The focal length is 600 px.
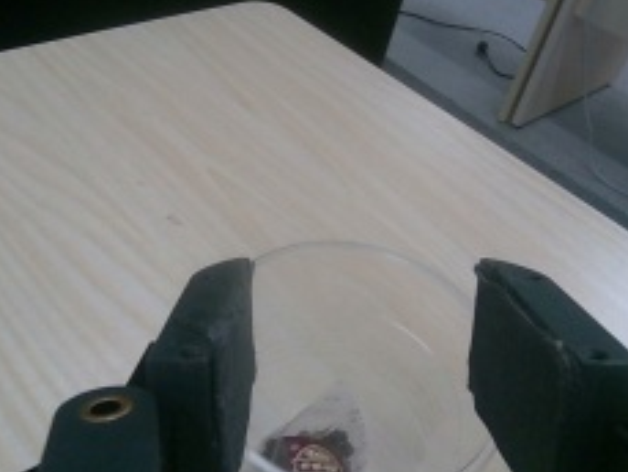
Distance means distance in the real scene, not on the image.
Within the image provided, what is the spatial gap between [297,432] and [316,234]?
0.133m

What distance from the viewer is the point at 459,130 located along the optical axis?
1.249 ft

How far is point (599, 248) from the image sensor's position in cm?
31.8

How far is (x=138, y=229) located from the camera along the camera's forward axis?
27.9 centimetres

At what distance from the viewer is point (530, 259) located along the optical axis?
303 mm

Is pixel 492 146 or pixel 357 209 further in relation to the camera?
pixel 492 146

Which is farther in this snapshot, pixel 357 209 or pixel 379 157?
pixel 379 157

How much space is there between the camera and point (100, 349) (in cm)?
23.0

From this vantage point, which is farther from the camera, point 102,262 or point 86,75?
point 86,75

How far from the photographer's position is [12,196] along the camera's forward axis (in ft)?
0.927

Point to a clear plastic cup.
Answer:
(374, 347)

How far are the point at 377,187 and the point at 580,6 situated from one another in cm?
123.4

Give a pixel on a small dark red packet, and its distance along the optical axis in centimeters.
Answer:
(319,454), 17.2 centimeters

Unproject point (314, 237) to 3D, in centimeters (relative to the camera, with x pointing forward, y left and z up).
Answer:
(29.4, 0.0, -0.1)

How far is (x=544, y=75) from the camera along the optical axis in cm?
147.2

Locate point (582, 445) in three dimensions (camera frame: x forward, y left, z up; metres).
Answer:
(0.071, -0.033, -0.026)

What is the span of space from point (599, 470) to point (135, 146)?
11.48 inches

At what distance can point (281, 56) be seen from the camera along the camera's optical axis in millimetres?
415

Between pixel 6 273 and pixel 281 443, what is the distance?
150 millimetres
